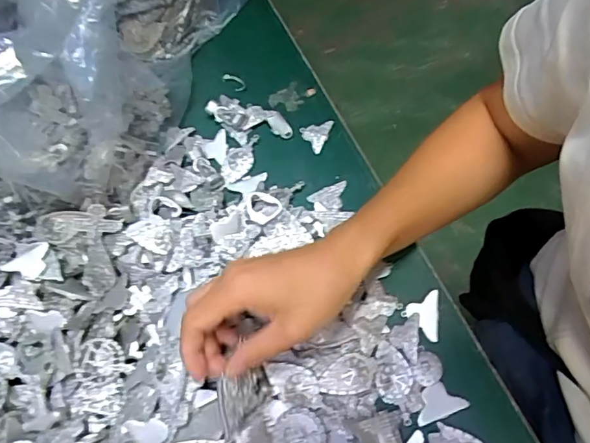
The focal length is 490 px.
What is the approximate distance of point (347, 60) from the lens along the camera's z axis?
140.7cm

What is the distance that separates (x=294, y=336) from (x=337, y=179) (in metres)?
0.170

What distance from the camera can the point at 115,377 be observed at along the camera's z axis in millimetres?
384

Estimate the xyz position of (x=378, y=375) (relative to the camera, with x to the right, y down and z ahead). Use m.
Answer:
(0.061, 0.111, 0.355)

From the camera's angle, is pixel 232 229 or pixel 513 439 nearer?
pixel 513 439

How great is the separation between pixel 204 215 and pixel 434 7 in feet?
4.202

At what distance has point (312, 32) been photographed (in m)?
1.574

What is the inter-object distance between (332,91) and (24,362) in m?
1.106

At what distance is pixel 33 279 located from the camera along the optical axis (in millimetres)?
403

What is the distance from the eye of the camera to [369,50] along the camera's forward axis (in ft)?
4.668

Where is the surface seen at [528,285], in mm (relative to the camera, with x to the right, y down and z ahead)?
(234, 64, 475)

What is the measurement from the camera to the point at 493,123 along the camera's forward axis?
37.6 centimetres

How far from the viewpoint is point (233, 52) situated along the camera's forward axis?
53.5 centimetres

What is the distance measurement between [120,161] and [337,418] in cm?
29.0

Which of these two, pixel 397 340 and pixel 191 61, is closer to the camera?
pixel 397 340

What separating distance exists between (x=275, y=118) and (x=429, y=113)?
0.968 meters

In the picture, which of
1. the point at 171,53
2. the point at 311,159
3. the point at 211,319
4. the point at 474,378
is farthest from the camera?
the point at 171,53

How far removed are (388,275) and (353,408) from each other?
10.1 centimetres

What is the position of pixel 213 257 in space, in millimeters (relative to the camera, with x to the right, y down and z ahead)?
(-64, 28, 397)

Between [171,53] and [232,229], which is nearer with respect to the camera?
[232,229]

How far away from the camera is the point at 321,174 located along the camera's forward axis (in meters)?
0.433

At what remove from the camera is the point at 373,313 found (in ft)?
1.219

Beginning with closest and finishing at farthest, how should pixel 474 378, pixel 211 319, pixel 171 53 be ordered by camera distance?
pixel 211 319 → pixel 474 378 → pixel 171 53
